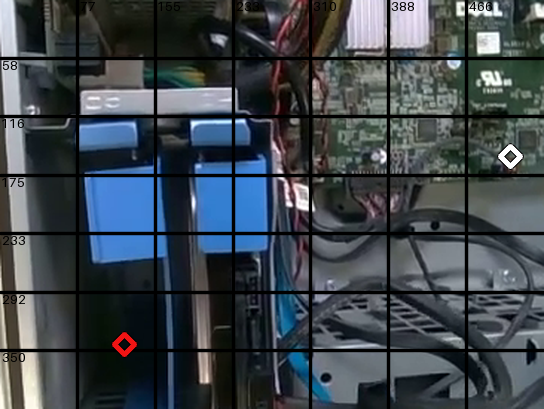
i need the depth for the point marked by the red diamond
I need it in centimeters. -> 30
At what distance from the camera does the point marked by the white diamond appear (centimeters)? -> 34
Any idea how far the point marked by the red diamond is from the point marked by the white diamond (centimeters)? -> 24
